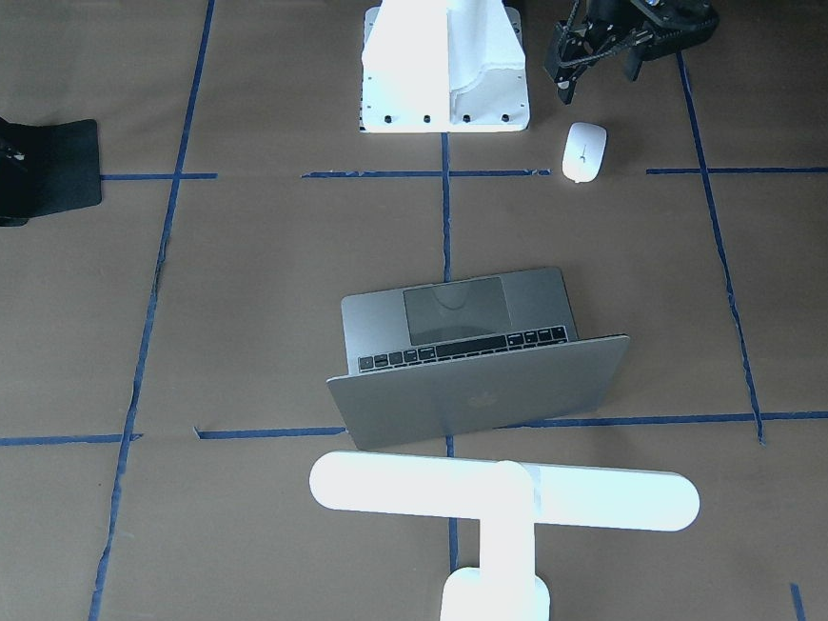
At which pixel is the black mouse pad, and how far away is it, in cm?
(49, 168), 96.8 cm
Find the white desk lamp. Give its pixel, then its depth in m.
(493, 615), 0.423 m
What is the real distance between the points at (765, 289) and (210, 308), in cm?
77.4
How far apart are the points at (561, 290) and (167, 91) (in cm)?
70.2
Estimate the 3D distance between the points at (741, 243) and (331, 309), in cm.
60.0
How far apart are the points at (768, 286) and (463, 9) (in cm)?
58.0
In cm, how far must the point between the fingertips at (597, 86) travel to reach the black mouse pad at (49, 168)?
80.2
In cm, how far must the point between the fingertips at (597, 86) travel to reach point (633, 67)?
4.7
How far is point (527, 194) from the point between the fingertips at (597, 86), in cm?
23.8
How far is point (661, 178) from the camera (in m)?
1.015
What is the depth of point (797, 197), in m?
1.012
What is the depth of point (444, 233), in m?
0.957
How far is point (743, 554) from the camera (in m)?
0.786
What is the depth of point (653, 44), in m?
0.600
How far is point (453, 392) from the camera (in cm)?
69.7
